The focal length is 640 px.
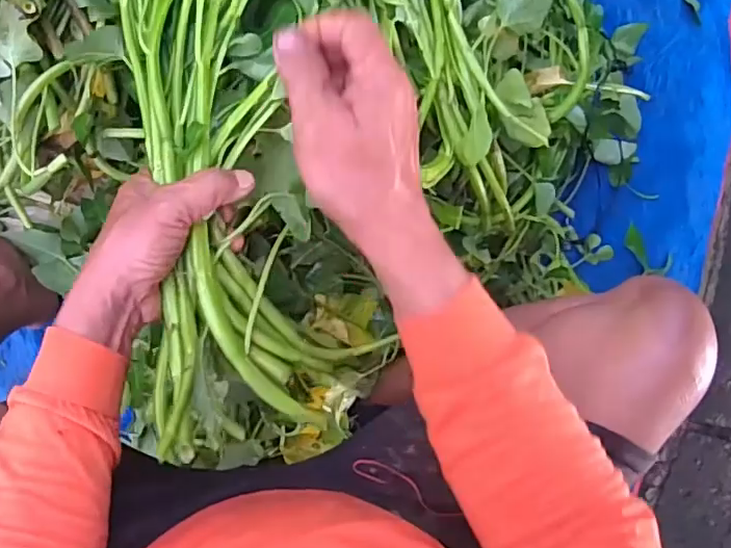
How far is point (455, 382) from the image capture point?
0.371m

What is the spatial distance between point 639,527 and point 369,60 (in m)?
0.316

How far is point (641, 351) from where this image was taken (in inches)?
18.08

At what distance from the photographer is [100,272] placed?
0.392 metres

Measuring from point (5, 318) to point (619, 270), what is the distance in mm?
841

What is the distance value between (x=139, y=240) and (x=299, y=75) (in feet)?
0.496

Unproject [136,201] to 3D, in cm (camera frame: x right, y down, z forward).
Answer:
(-15.4, -5.0, 41.3)

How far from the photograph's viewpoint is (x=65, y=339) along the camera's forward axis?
1.223ft

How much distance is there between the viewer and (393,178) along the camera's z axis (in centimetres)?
35.6

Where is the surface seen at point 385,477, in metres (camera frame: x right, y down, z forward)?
(0.019, 0.158, 0.486)

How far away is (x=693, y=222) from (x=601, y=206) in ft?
0.681

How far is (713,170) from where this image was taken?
100.1 centimetres

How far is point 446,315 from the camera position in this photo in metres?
0.372

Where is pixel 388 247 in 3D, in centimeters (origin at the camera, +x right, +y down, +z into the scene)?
(1.3, -1.5, 37.0)

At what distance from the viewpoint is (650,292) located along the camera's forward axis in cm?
47.1

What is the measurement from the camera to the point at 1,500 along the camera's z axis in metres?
0.315

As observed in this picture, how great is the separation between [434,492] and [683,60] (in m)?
0.921
